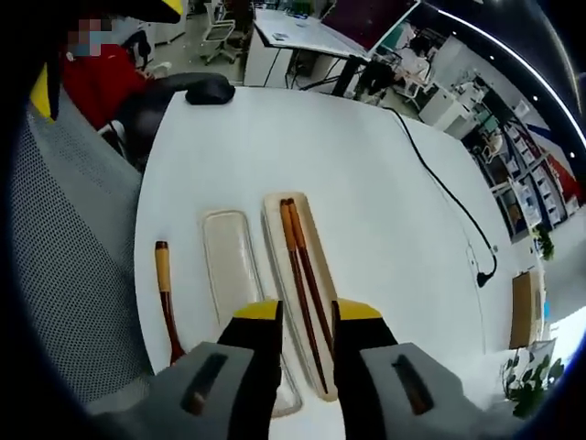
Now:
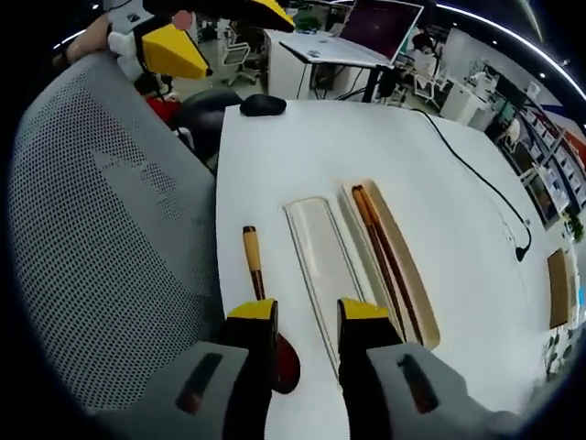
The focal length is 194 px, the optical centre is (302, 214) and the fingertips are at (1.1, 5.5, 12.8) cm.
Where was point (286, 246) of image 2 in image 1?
[198, 266]
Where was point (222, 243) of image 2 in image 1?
[138, 254]
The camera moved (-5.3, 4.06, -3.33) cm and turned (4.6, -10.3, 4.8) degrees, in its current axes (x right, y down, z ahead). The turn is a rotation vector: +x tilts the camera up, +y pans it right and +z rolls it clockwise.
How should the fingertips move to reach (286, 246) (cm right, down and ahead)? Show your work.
In image 1: (198, 266)
Lens distortion: too large to triangulate
Estimated depth ≈ 21.9 cm
Right of the camera = (x - centre x) * depth / focal length = (286 - 302) * 21.9 / 194 = -1.8 cm
Down from the camera = (y - centre y) * depth / focal length = (246 - 214) * 21.9 / 194 = 3.6 cm
Offset = (right, down, depth) - fingertips = (-1.8, 3.6, 21.9) - (1.1, 5.5, 12.8) = (-2.9, -1.9, 9.1) cm
Is that point where the fingertips would close? no
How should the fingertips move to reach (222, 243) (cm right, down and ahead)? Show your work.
In image 1: (138, 254)
Lens distortion: too large to triangulate
Estimated depth ≈ 21.2 cm
Right of the camera ≈ -9.5 cm
Down from the camera ≈ 3.3 cm
Offset = (right, down, depth) - fingertips = (-9.5, 3.3, 21.2) - (1.1, 5.5, 12.8) = (-10.6, -2.2, 8.4) cm
Is that point where the fingertips would close? no
